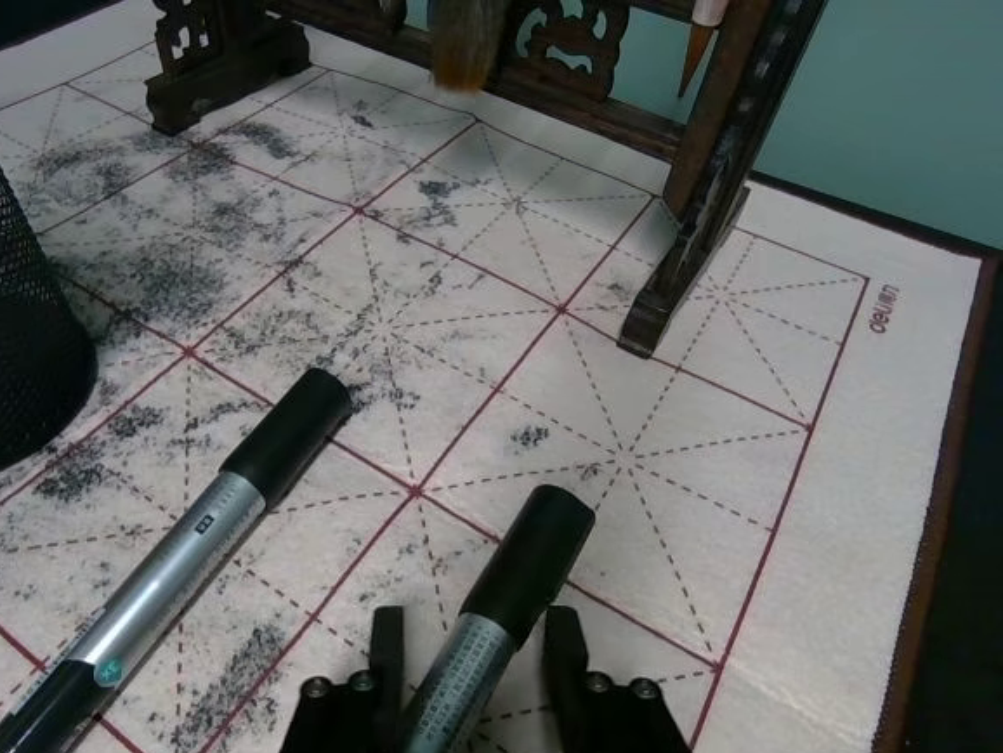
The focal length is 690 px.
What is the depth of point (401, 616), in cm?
17.3
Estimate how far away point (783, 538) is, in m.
0.208
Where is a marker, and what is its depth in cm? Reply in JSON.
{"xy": [40, 729], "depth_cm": 15.4}
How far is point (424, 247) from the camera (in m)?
0.285
